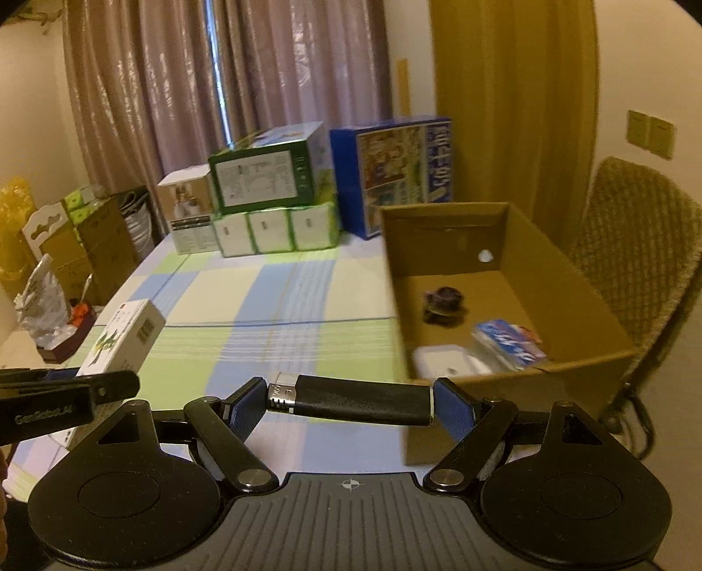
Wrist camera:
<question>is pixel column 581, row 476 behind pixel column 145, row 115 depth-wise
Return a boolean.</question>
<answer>False</answer>
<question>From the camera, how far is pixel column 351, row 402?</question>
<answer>Around 13.3 cm.</answer>
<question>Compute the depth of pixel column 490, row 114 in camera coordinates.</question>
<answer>Roughly 66.7 cm.</answer>
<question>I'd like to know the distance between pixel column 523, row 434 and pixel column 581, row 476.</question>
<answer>3.3 cm</answer>
